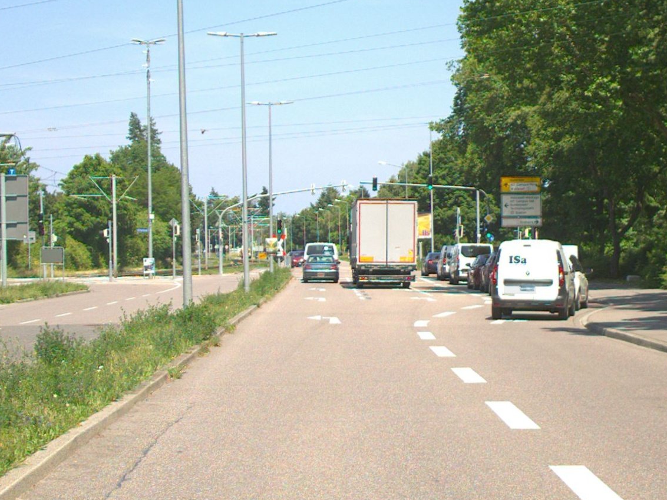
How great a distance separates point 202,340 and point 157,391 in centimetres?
920

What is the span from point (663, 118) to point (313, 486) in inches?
2514

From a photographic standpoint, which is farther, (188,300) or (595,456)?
(188,300)

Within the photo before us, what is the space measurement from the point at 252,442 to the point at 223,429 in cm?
129

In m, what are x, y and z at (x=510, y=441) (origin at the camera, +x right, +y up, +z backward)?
(1.43, -1.55, -16.33)

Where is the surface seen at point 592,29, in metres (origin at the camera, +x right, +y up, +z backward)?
(9.10, 7.70, -70.97)

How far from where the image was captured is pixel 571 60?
71.0m

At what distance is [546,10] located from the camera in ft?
233

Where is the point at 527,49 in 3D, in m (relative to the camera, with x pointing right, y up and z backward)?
(6.96, 7.12, -72.31)

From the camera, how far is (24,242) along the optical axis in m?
75.7

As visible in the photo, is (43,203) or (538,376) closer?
(538,376)

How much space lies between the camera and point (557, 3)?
70450 mm

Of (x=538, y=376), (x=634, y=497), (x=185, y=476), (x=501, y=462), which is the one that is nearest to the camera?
(x=634, y=497)

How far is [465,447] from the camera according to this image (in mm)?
15839

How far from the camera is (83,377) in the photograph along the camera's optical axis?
19.5 metres

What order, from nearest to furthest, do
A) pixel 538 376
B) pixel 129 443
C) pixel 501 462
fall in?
pixel 501 462 < pixel 129 443 < pixel 538 376

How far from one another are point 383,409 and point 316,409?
0.66 metres

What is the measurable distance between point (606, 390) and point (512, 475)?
861cm

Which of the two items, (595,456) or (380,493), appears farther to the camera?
(595,456)

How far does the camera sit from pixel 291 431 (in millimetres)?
17151

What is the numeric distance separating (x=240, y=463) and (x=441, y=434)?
2.76m

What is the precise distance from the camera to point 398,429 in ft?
57.4

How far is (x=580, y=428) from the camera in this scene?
17.6 metres
